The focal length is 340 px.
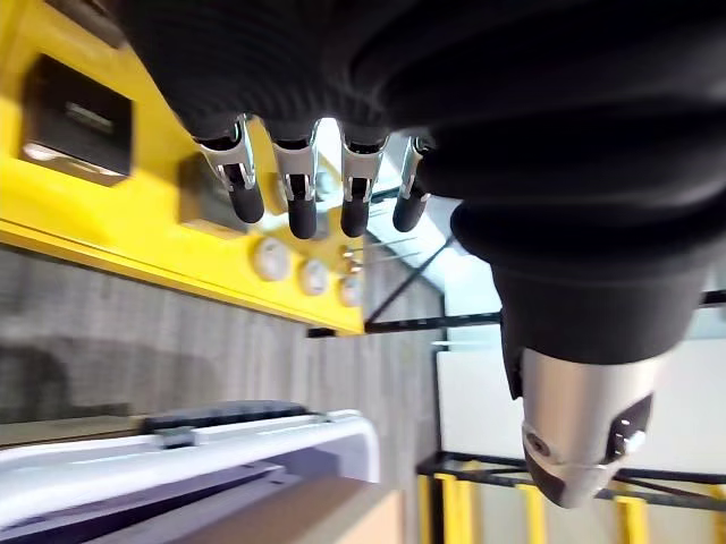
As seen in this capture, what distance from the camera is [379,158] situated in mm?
127

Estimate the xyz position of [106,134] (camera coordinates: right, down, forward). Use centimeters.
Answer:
(-29.5, -16.9, 38.2)

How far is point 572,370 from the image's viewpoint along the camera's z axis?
5.8 centimetres

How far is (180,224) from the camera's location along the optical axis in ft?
1.561

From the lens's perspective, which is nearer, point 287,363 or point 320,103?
point 320,103

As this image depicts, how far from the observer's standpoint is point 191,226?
0.485 m

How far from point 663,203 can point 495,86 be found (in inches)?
1.02

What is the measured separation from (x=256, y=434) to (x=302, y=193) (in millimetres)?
180

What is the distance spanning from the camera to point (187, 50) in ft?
0.201

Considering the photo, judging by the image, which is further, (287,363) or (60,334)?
(287,363)

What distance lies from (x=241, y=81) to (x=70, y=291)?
0.640 m

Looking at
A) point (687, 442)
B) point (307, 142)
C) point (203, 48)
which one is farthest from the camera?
point (687, 442)

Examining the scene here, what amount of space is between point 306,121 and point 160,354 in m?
0.687

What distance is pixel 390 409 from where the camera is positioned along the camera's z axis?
4.422ft

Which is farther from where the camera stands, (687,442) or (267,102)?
(687,442)

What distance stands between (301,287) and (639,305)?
65.0 centimetres

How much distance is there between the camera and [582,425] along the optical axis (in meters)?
0.063

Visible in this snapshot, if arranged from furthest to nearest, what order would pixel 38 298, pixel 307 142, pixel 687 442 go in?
pixel 687 442 > pixel 38 298 > pixel 307 142

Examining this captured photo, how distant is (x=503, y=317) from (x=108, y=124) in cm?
49.0

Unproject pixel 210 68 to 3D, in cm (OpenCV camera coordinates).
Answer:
(-3.0, -4.1, 6.5)

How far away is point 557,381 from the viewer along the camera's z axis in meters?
0.062

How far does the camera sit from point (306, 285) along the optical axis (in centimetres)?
68.0

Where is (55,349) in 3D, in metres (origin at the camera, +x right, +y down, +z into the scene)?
(-0.465, 0.097, 0.505)
